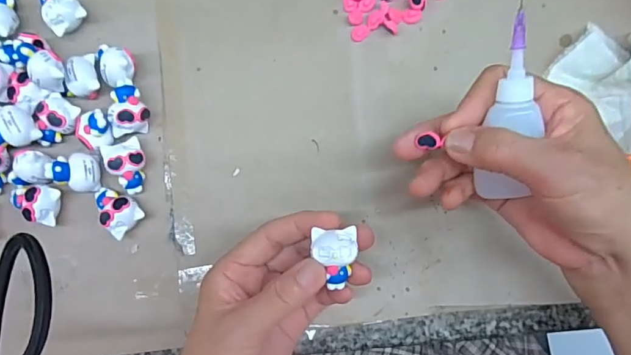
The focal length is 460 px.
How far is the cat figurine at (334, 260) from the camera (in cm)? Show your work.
Edge pixels: (334, 229), (334, 290)
True size ≈ 3.4 cm
Size in pixels = 290 - 229 = 61 px
Depth = focal length × true size / size in pixels = 460 × 3.4 / 61 = 25.6 cm
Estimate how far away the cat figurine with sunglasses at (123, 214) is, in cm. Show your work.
Edge pixels: (97, 192), (133, 228)
True size ≈ 3.4 cm
Size in pixels = √((133 - 97)² + (228 - 192)²) = 51 px
Depth = focal length × true size / size in pixels = 460 × 3.4 / 51 = 30.7 cm
